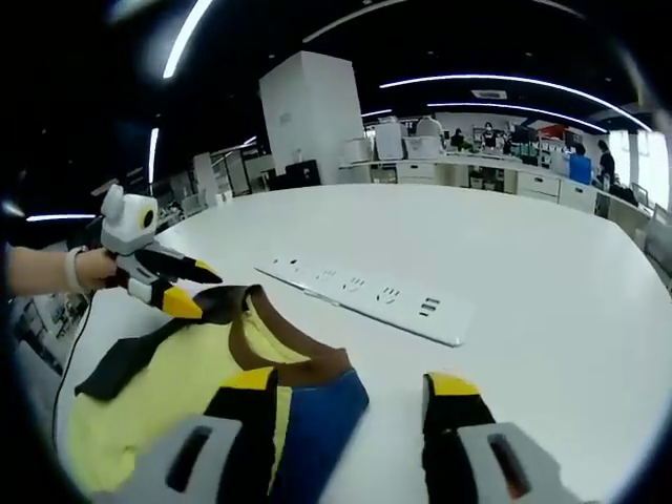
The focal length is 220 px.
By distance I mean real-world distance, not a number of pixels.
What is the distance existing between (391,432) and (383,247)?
0.25m

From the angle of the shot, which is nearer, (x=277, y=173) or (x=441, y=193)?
(x=441, y=193)

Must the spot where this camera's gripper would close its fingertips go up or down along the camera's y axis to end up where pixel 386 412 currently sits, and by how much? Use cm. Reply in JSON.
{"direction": "down", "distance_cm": 3.6}

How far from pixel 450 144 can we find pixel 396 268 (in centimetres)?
560.9

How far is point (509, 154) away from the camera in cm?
373.4

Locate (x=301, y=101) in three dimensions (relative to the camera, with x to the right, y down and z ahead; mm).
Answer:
(-592, -2212, 2261)

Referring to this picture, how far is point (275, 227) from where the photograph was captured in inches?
20.00

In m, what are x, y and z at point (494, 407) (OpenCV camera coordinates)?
(0.096, 0.090, 0.099)

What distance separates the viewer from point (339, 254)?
12.68 inches

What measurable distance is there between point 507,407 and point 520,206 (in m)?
0.52

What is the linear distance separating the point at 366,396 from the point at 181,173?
6.34 meters

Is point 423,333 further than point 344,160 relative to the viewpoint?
No

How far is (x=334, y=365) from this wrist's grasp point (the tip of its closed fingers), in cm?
3.3

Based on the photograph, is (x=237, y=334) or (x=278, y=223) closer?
(x=237, y=334)

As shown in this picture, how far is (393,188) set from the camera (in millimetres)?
681

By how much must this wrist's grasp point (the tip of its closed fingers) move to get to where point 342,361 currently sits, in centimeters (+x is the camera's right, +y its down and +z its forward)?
(-1.4, 1.3, 2.6)

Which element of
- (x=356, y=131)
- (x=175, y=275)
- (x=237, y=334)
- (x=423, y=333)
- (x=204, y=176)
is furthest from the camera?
(x=204, y=176)

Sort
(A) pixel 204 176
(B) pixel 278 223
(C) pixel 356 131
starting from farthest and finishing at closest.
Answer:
(A) pixel 204 176, (C) pixel 356 131, (B) pixel 278 223

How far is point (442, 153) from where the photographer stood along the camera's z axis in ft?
6.62

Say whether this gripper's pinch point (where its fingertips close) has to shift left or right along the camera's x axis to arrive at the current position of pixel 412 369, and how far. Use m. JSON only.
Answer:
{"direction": "right", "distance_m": 0.036}

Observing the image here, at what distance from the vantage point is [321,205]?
24.23 inches

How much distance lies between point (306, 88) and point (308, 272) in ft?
9.97

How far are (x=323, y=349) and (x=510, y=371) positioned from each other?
148mm

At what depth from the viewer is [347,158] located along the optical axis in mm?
2358

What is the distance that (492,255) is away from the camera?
0.824 ft

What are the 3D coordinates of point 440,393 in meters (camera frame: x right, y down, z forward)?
(0.040, 0.053, 0.078)

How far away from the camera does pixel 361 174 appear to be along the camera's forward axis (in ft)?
9.04
